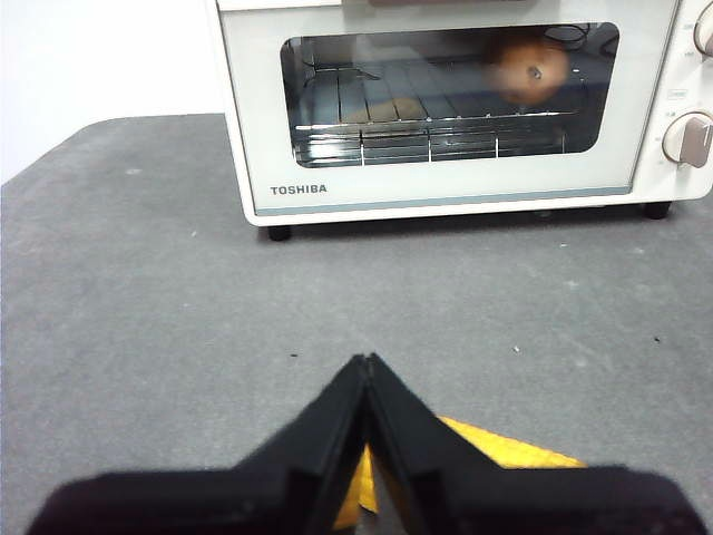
Question: how about the oven at (419,128), up or down from the tool axis in the gripper cam?
Answer: up

Question: Lateral offset direction of the oven at (419,128) relative to the TCP: left or right?
Answer: right

Question: From this vantage point, how far off is the oven at (419,128), in cm? Number only.
Answer: 36.2

